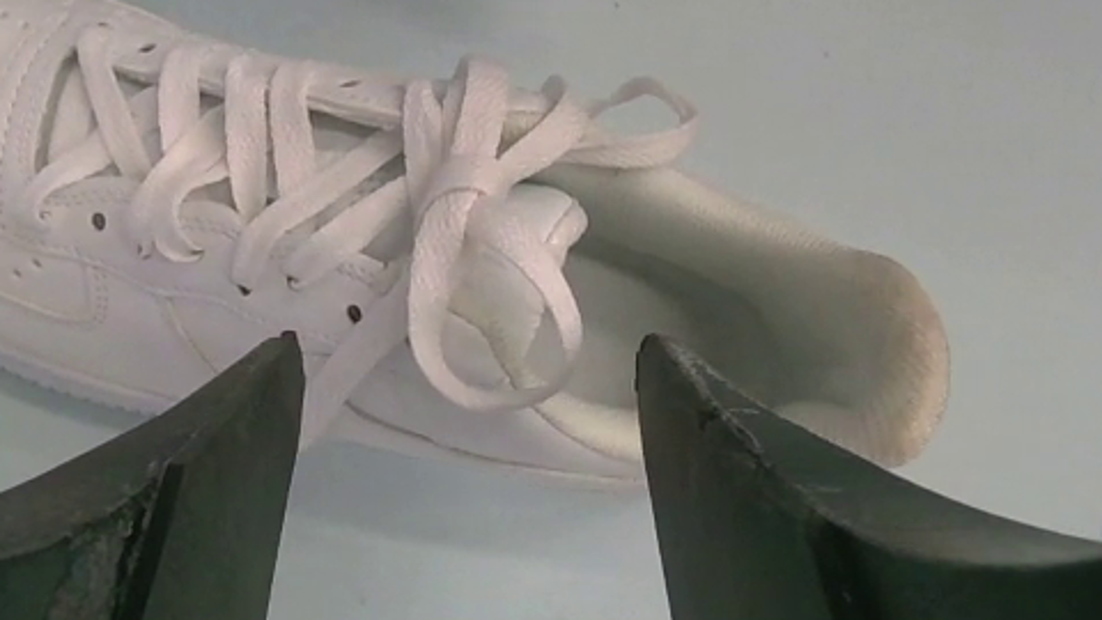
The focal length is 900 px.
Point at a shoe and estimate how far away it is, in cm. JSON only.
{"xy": [111, 198], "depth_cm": 19.2}
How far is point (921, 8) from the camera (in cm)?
32.7
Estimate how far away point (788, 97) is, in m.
0.311
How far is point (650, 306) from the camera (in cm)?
25.6
